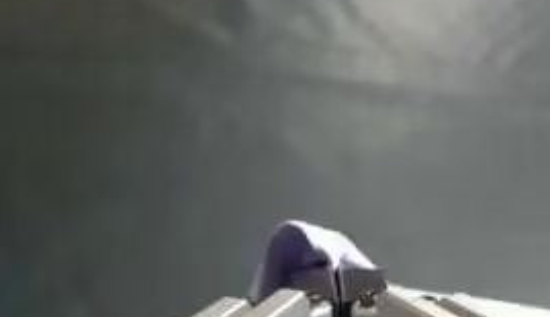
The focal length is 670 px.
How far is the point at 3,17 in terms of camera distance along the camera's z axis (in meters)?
0.359

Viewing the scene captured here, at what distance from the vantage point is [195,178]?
0.955 ft

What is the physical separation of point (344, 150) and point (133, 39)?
0.131m

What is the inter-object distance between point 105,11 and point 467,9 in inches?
9.05

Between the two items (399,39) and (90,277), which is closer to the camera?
(90,277)

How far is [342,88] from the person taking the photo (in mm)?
352

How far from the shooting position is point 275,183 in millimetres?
297

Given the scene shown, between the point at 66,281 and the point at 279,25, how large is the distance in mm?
202

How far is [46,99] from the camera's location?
1.037 ft

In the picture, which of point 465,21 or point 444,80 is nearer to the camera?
point 444,80

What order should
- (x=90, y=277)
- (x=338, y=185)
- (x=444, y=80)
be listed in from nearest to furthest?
(x=90, y=277)
(x=338, y=185)
(x=444, y=80)

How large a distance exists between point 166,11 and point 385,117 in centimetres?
14.1

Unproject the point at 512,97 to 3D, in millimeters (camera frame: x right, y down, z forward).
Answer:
(133, -34, 368)

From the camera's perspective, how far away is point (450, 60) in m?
0.385

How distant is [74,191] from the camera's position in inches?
10.93

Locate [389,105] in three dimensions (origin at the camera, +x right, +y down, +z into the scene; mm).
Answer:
(60, -28, 347)

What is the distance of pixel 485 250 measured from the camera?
0.928ft

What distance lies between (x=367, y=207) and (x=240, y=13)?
158 mm

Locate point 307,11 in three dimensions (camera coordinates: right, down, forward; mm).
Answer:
(21, -90, 405)

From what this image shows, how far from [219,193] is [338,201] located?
5.1 centimetres

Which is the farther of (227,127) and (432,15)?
(432,15)

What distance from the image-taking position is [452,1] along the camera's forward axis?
440 millimetres

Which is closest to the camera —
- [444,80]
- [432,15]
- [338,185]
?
[338,185]
